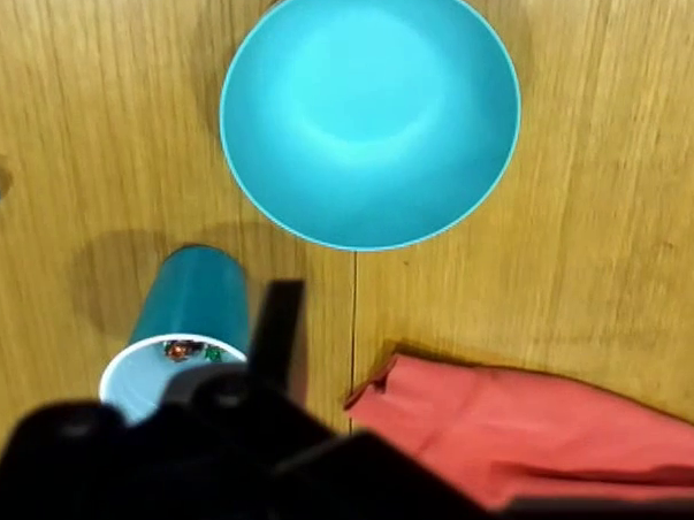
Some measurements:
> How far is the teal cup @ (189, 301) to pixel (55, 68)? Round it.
roughly 17 cm
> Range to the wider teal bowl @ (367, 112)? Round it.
roughly 55 cm
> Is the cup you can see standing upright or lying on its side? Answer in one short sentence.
The cup is lying on its side.
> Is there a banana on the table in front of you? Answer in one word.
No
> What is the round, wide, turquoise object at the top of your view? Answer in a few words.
A turquoise bowl
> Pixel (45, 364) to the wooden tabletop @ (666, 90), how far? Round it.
roughly 51 cm
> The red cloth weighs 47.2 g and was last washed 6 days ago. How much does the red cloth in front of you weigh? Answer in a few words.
47.2 g
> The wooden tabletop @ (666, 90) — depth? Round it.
roughly 57 cm
